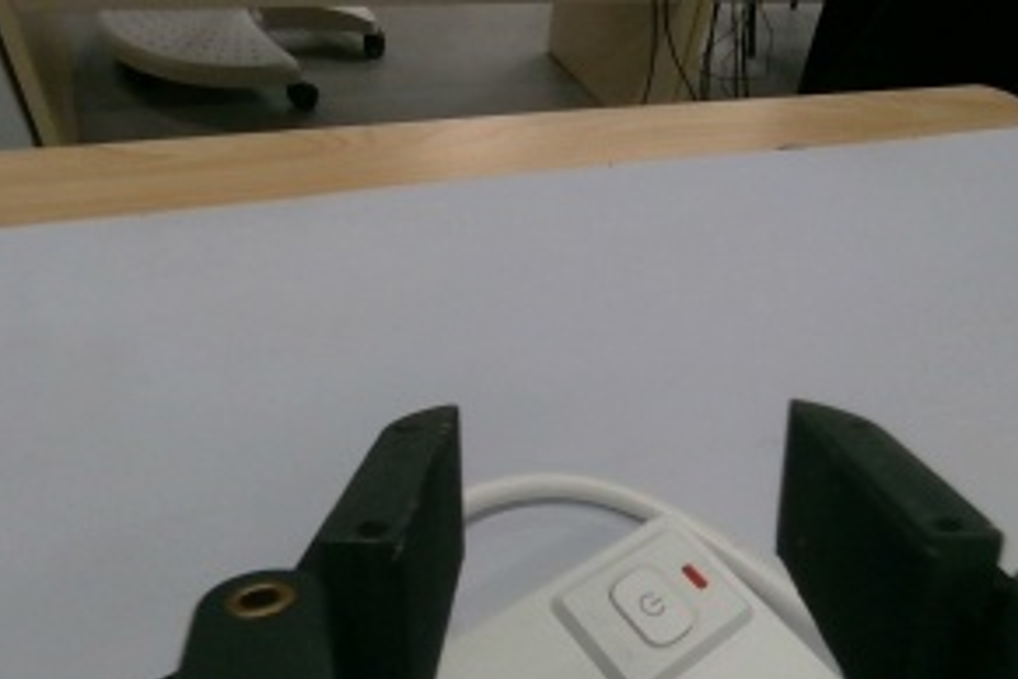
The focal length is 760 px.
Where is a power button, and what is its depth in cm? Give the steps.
Location: (645, 600)
Edge pixels: (622, 577), (682, 636)
Size in the image = √((682 - 622)² + (636 - 577)²) = 84 px
Real size ≈ 1.8 cm
Distance = focal length · real size / size in the image = 760 · 1.8 / 84 = 16.3 cm
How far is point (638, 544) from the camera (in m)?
0.177
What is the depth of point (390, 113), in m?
1.668
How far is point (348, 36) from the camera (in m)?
1.911
